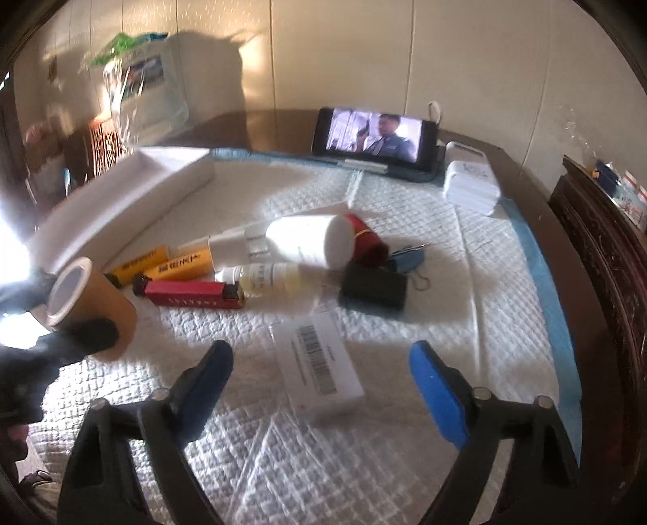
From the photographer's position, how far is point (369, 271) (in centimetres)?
16.0

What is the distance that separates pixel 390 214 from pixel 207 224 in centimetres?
18.3

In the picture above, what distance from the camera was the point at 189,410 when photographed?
6.4cm

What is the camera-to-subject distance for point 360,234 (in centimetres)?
17.3

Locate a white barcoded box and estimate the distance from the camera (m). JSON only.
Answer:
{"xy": [324, 376], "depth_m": 0.102}

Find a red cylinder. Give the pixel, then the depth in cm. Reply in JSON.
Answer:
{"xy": [366, 238], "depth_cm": 17.1}

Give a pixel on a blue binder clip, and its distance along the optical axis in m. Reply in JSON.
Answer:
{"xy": [409, 255], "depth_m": 0.179}

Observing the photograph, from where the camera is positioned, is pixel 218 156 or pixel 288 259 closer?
pixel 288 259

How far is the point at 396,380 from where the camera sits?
0.130 metres

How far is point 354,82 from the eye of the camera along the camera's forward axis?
1.708 feet

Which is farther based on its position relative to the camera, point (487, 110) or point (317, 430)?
point (487, 110)

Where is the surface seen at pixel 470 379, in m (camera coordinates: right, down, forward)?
(0.093, 0.067, 0.125)

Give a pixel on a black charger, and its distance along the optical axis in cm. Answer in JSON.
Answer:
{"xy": [374, 289], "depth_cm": 15.1}

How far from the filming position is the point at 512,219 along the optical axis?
242 mm

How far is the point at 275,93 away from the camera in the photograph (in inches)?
23.49

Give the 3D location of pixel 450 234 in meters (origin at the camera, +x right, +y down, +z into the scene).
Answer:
(0.126, -0.037, 0.218)

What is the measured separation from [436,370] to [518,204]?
0.334 m

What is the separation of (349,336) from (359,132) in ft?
0.832

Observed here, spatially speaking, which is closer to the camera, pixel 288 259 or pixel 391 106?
pixel 288 259

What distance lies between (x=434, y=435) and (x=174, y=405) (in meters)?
0.127

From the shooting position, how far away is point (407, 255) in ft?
0.586

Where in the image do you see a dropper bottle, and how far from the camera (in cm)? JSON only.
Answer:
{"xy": [275, 279], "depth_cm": 16.0}

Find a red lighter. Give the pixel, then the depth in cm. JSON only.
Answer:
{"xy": [190, 294], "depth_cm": 15.2}
